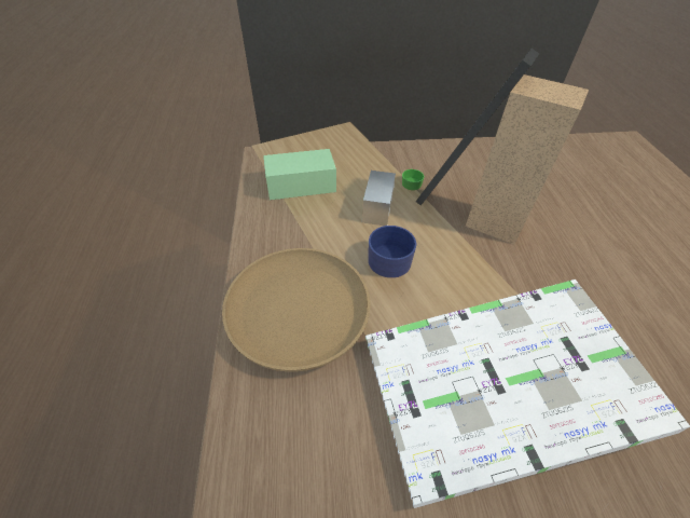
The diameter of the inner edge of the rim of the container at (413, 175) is 0.035 m.
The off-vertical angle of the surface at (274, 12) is 0 degrees.
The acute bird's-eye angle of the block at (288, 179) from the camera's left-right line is 12 degrees.
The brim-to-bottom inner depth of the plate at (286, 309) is 0.020 m.
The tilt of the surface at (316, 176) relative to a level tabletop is 88 degrees.
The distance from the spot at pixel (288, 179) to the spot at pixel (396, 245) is 0.202 m.
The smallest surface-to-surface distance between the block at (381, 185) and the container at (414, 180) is 0.029 m.
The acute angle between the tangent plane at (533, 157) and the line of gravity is 0 degrees.
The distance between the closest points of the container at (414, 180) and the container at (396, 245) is 0.136 m.
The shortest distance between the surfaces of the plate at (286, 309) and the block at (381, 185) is 0.097 m.
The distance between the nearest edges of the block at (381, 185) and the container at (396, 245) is 0.040 m.
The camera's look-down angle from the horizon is 48 degrees.
